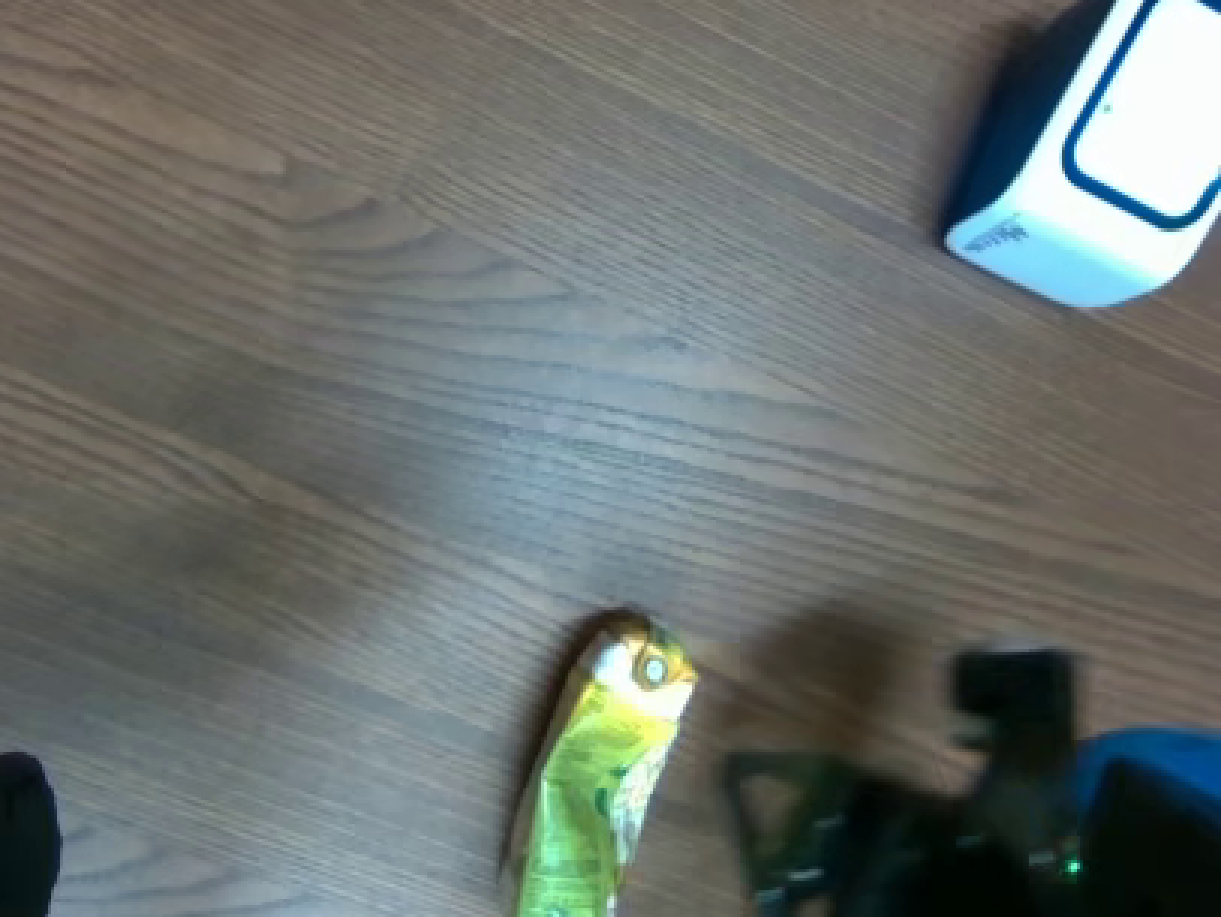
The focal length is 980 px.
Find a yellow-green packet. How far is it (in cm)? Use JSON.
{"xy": [624, 699], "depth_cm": 40.7}
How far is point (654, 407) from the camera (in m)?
0.43
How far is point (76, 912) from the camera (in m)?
0.40
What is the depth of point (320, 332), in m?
0.41
